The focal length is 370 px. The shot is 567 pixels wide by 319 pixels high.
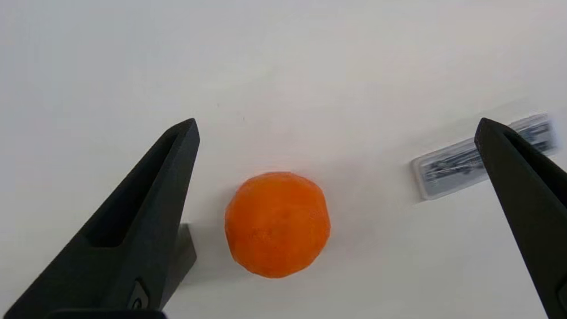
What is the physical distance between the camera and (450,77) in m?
0.304

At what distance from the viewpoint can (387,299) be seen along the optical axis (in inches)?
12.36

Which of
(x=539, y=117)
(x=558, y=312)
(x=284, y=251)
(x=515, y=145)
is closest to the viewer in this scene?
(x=558, y=312)

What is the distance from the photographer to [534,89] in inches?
11.99

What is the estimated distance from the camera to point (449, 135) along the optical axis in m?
0.307

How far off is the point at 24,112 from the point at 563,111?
453mm

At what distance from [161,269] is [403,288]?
27.2 centimetres

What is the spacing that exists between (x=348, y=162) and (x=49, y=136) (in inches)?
9.48

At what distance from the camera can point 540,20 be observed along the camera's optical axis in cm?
30.1

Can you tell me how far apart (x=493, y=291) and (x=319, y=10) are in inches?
11.31

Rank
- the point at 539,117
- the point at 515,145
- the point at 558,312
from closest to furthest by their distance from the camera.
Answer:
1. the point at 558,312
2. the point at 515,145
3. the point at 539,117

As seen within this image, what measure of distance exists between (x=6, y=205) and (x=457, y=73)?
384 millimetres

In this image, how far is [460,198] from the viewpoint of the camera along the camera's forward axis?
310 millimetres

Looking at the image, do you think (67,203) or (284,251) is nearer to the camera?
(284,251)

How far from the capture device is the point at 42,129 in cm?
30.8

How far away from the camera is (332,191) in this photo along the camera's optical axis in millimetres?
309

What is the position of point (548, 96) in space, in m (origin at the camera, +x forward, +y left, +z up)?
(0.305, -0.235, 0.056)

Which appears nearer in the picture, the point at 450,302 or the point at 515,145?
the point at 515,145

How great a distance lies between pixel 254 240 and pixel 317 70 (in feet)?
0.488

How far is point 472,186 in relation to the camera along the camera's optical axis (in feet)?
1.013

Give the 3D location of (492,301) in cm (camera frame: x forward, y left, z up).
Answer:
(31.4, -18.5, -12.5)

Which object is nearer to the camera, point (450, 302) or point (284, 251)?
point (284, 251)

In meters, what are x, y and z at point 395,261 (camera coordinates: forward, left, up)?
(0.312, -0.096, -0.088)
